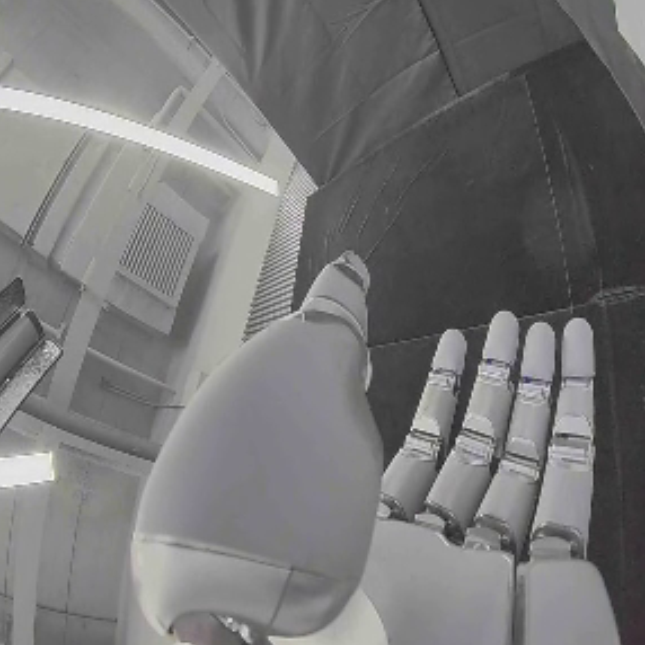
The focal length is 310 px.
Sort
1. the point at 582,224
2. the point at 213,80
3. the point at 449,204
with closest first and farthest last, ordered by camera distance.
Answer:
the point at 582,224, the point at 449,204, the point at 213,80

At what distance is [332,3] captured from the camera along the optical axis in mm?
838

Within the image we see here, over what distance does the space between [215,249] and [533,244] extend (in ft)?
6.88

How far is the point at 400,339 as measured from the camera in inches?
32.44

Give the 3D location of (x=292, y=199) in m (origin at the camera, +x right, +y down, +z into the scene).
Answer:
(-0.176, -0.553, 1.660)

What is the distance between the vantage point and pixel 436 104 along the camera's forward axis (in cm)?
98.8

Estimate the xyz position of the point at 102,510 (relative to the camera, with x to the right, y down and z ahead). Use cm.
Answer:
(-144.0, 94.1, 153.7)

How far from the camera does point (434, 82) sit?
0.93 metres

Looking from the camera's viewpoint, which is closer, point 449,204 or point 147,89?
point 449,204

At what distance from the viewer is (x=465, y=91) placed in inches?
35.67

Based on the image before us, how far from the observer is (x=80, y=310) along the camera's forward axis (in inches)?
53.97

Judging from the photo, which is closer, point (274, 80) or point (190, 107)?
point (274, 80)

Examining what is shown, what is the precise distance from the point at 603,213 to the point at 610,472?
47.3 cm

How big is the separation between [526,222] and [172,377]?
209.9cm

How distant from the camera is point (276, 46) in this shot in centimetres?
99.5

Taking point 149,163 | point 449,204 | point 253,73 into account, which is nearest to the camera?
point 449,204

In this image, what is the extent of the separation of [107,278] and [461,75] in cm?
187.3

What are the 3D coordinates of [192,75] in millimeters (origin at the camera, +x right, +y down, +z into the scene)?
(-1031, -1533, 1989)

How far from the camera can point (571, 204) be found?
0.57 m

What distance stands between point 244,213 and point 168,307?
0.82 metres

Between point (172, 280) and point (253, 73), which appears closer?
point (253, 73)

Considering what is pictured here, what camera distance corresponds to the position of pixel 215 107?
2180 millimetres

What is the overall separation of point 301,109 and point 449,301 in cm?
90.9
